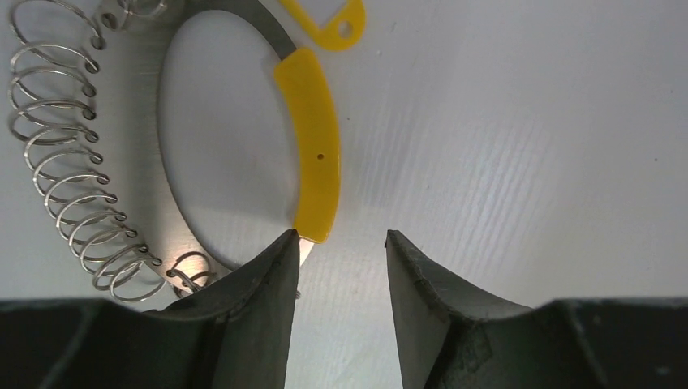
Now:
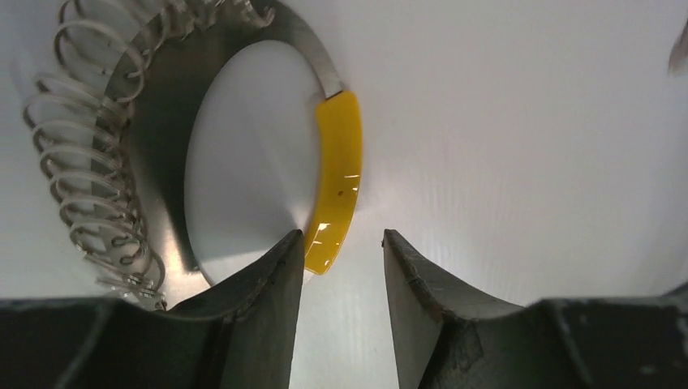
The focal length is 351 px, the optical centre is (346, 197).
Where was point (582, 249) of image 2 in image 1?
out of view
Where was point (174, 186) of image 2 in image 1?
moved
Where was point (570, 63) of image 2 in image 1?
out of view
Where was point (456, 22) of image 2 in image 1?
hidden
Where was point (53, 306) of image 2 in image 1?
on the gripper
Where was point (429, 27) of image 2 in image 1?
hidden
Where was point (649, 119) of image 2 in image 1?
out of view
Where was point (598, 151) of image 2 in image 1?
out of view
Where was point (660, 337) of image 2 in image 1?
on the gripper
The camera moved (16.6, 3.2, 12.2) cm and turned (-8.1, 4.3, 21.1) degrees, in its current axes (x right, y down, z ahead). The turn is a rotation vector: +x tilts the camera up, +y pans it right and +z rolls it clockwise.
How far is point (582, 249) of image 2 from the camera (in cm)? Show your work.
Same point in image 1: out of view, so can't triangulate
Depth by eye ≈ 27.0 cm
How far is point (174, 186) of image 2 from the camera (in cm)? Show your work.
Same point in image 1: it moved, so can't triangulate
Depth by eye ≈ 12.2 cm
